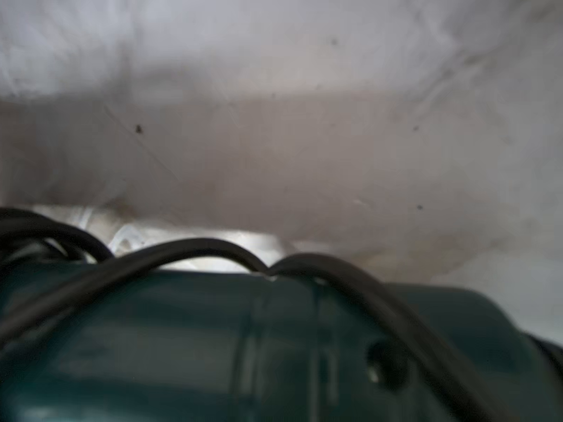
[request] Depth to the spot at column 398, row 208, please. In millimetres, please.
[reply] Looks like 64 mm.
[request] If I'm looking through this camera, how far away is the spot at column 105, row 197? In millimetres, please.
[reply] Close to 89 mm.
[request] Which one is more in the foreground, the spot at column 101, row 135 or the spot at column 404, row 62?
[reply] Should be the spot at column 404, row 62.
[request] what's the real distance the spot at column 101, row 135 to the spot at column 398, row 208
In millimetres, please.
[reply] roughly 94 mm
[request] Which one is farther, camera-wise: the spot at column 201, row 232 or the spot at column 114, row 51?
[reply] It would be the spot at column 201, row 232.
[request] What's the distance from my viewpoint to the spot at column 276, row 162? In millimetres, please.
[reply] 66 mm, roughly.
